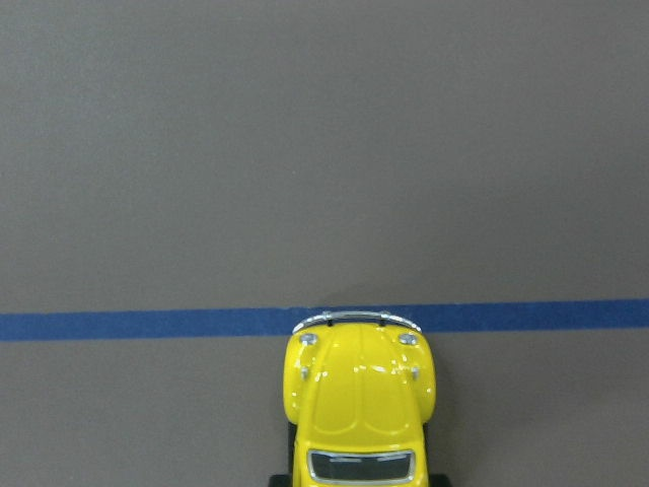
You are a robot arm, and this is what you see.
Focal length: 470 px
[INFO] true distance the point at 242,52 to the point at 473,140: 3.7 inches
[INFO] depth reading for the point at 473,140: 6.9 inches
[INFO] measured distance the point at 376,418 to the point at 319,274: 2.4 inches
[INFO] farther object (the point at 363,375 | the point at 563,237): The point at 563,237
